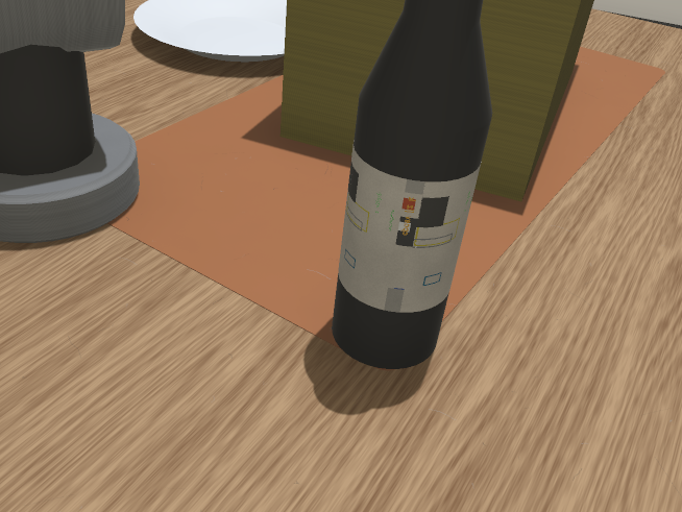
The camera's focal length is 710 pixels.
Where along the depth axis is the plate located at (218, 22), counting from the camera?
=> Approx. 784 mm.
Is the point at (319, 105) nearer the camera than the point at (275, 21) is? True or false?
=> True.
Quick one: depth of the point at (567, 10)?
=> Approx. 454 mm.
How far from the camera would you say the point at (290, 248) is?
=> Approx. 457 mm.
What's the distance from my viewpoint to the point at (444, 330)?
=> Approx. 408 mm.
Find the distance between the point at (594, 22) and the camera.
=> Approx. 920 mm.
